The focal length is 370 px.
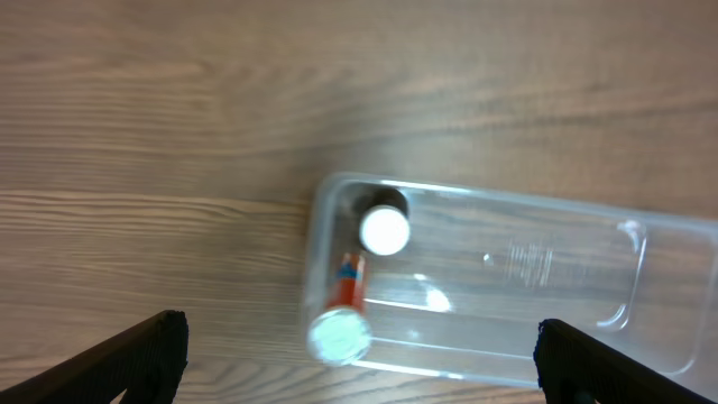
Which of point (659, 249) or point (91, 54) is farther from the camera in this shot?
point (659, 249)

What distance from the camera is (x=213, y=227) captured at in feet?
1.117

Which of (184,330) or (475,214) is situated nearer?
(184,330)

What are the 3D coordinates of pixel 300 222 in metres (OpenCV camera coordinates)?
(-0.057, 0.019, 0.342)

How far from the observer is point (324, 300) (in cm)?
34.8

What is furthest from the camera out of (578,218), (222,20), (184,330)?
(578,218)

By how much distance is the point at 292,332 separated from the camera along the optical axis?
0.351 metres

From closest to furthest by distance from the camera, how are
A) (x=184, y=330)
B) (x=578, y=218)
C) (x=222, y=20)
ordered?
(x=184, y=330) < (x=222, y=20) < (x=578, y=218)

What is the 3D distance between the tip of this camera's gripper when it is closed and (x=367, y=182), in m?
0.250

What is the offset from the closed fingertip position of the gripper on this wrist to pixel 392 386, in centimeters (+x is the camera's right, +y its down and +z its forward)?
(3.2, 14.8, 26.3)

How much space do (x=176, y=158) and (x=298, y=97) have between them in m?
0.126

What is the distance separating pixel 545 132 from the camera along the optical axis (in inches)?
13.29

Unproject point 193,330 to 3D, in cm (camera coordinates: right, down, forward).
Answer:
(-16.1, 12.3, 35.0)

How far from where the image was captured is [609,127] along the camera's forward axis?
0.338 m

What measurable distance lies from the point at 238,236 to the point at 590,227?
33.5 cm

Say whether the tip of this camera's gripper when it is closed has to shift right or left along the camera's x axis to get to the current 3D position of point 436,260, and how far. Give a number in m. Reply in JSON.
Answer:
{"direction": "right", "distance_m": 0.073}

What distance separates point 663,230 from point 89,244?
0.548 metres

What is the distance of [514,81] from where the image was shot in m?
0.333

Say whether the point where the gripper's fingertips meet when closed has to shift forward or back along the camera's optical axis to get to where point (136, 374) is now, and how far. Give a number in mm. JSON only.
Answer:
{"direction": "back", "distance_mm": 20}

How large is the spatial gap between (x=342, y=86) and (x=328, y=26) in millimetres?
55

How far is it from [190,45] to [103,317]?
26.9 cm

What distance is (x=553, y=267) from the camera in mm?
349

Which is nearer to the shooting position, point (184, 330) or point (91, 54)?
point (184, 330)

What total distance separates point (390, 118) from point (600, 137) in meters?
0.198

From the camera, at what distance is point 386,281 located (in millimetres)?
348

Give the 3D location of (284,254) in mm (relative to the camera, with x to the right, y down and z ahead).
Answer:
(-72, 48, 344)

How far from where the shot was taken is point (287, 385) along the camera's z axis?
356 millimetres
